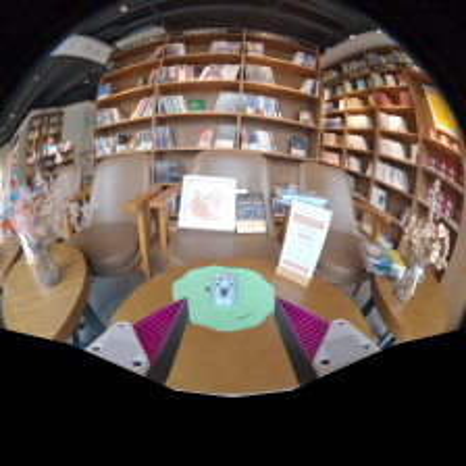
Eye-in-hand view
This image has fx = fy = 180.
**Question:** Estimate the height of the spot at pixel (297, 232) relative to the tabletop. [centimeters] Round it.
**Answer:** 14

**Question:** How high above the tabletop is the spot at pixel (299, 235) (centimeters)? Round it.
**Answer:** 13

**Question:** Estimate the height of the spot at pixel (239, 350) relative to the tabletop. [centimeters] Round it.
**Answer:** 0

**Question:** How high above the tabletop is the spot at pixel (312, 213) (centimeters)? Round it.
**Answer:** 20

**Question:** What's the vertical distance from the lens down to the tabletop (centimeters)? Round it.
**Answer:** 33

